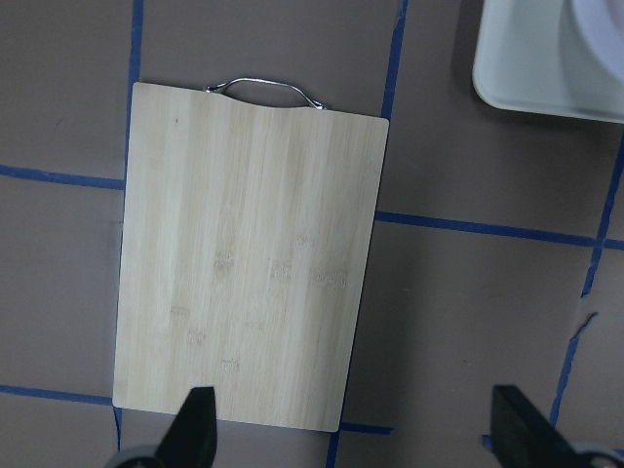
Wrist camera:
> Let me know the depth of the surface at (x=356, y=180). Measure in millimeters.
439 millimeters
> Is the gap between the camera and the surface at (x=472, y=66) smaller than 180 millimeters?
No
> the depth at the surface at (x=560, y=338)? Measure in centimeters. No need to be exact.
48 centimeters
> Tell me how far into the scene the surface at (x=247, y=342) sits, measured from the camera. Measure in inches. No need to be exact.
18 inches
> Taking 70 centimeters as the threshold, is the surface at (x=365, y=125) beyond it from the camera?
No
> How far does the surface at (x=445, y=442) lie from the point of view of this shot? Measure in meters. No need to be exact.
0.50 meters
